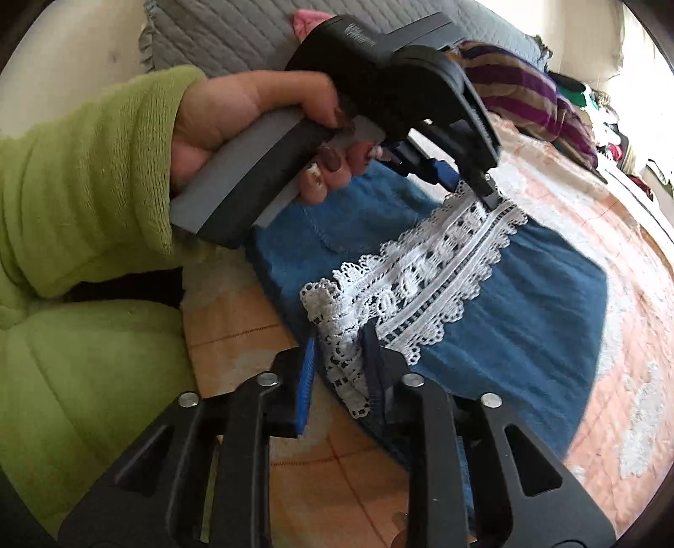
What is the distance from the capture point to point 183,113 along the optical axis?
0.076m

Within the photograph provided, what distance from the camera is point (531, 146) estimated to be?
1.293 feet

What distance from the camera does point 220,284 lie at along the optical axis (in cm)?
17.2

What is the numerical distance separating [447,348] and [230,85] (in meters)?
0.163

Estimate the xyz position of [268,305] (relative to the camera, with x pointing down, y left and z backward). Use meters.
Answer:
(0.023, 0.042, -0.157)

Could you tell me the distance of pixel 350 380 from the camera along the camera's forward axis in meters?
0.115

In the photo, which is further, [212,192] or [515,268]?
[515,268]

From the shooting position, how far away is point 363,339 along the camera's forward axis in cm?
11.0

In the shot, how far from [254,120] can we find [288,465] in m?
0.162

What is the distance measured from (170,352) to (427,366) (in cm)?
16.4

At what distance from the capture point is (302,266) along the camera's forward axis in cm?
16.0

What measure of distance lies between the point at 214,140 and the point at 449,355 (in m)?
0.153

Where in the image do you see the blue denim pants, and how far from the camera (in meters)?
[526, 295], 0.144 meters

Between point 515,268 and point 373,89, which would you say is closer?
point 373,89

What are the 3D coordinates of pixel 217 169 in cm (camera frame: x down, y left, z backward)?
(-4.3, 5.1, -9.8)

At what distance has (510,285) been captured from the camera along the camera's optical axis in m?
0.150

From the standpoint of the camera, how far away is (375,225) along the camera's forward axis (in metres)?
0.201

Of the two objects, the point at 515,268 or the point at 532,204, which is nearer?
the point at 515,268

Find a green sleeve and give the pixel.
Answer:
(84, 177)
